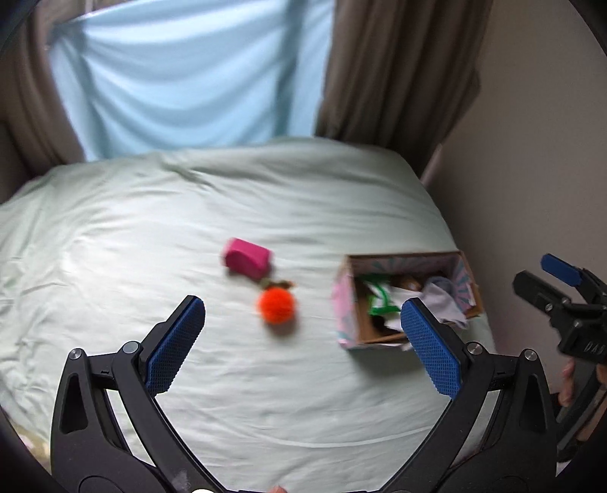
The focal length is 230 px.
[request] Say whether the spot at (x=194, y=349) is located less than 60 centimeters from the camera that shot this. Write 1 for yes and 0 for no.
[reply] 1
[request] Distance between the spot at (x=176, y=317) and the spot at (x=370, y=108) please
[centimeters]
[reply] Approximately 83.1 centimeters
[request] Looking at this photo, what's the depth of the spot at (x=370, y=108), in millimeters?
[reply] Approximately 699 millimeters
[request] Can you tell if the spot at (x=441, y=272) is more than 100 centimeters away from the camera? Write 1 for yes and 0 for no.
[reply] 0
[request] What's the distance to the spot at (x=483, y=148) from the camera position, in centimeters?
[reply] Approximately 57.8 centimeters
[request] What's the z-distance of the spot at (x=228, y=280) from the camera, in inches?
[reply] Approximately 18.6 inches
